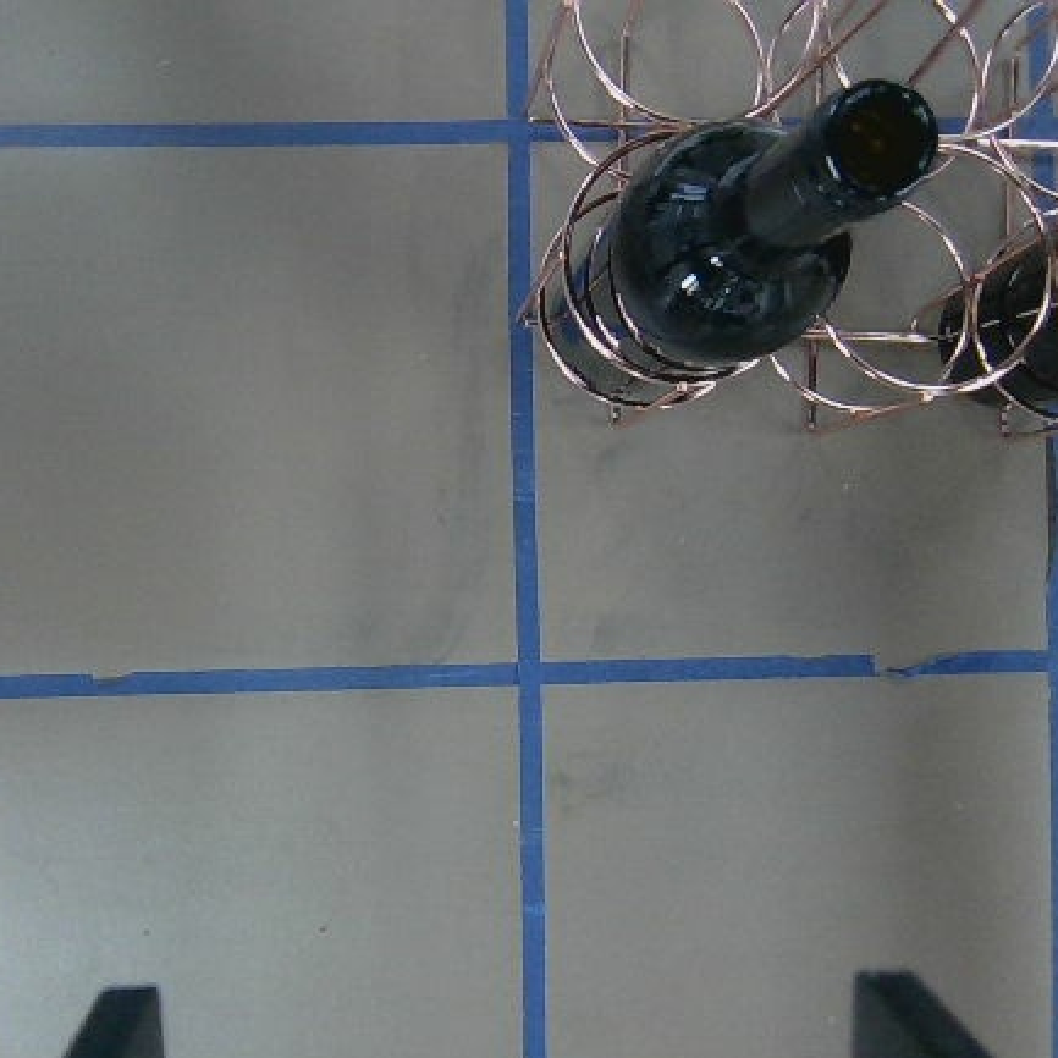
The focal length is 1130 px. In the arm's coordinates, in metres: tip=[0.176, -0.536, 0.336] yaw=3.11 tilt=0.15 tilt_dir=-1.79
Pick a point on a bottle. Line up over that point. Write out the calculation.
Bottle: pixel (717, 257)
Where the gripper would land: (426, 762)
Error right in the picture ≈ 0.078 m
Error up in the picture ≈ 0.159 m
Picture right, in the arm's axes = (cos(yaw), sin(yaw)) = (cos(3.11), sin(3.11)) = (-1.000, 0.032)
Picture up, in the arm's axes = (-sin(yaw), cos(yaw)) = (-0.032, -1.000)
Move = error right * picture right + error up * picture up = 0.078 * (-1.000, 0.032) + 0.159 * (-0.032, -1.000) = (-0.083, -0.157) m
Goal = tip + move = (0.176, -0.536) + (-0.083, -0.157) = (0.093, -0.693) m
Length of the move = sqrt((-0.083)^2 + (-0.157)^2) = 0.178 m
Already lined up (within 0.02 m)? 0.178 >= 0.02, so no
